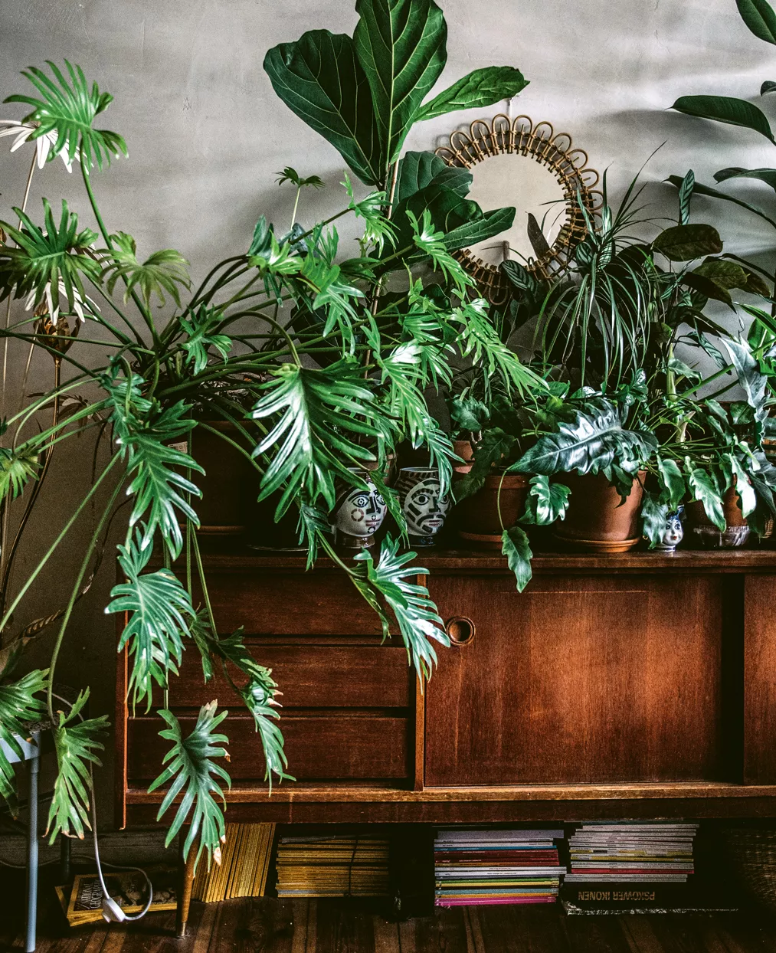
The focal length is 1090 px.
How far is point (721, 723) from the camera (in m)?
2.244
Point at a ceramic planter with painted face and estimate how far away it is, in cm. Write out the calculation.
Location: (422, 503)
Endpoints: (417, 467), (428, 545)
Apparent size = √((428 - 417)² + (545 - 467)²) = 79 px
Actual size ≈ 16.3 cm
Depth = focal length · actual size / apparent size = 1090 · 16.3 / 79 = 224.9 cm
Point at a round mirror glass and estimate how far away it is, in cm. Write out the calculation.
Location: (525, 202)
Endpoints: (511, 153), (525, 262)
Apparent size = √((525 - 511)² + (262 - 153)²) = 110 px
Actual size ≈ 26.3 cm
Depth = focal length · actual size / apparent size = 1090 · 26.3 / 110 = 260.6 cm
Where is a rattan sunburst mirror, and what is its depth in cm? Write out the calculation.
Location: (532, 194)
Endpoints: (515, 119), (534, 273)
Apparent size = √((534 - 515)² + (273 - 119)²) = 155 px
Actual size ≈ 37.2 cm
Depth = focal length · actual size / apparent size = 1090 · 37.2 / 155 = 261.6 cm
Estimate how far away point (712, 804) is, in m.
2.225
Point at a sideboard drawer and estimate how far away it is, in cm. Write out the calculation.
Location: (302, 746)
Endpoints: (129, 748), (409, 746)
Apparent size = √((409 - 129)² + (748 - 746)²) = 280 px
Actual size ≈ 56.4 cm
Depth = focal length · actual size / apparent size = 1090 · 56.4 / 280 = 219.6 cm
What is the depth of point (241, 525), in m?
2.222
